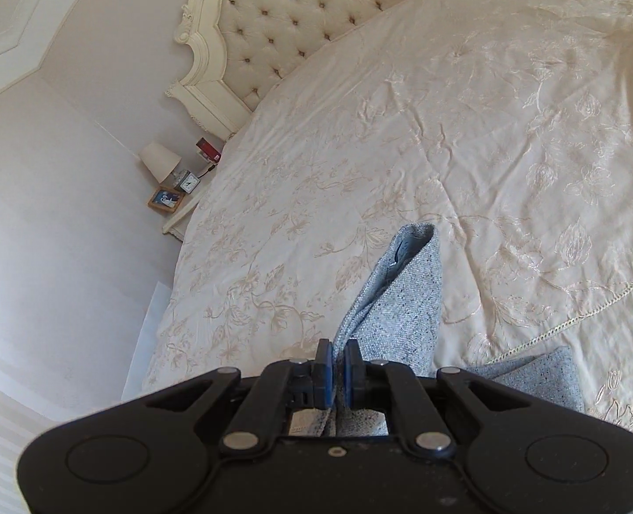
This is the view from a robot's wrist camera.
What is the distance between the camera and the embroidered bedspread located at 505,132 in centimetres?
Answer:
Roughly 46.9 centimetres
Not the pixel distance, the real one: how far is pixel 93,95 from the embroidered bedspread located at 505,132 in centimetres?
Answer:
Roughly 226.2 centimetres
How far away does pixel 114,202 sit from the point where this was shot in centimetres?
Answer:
Roughly 169.5 centimetres
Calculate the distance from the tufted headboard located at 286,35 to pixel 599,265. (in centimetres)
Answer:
Roughly 170.6 centimetres
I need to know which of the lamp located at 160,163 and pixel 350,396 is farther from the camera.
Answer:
The lamp located at 160,163
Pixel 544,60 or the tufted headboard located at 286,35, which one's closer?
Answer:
Pixel 544,60
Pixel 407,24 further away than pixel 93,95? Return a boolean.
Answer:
False
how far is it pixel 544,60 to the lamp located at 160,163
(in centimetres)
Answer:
Roughly 201.3 centimetres
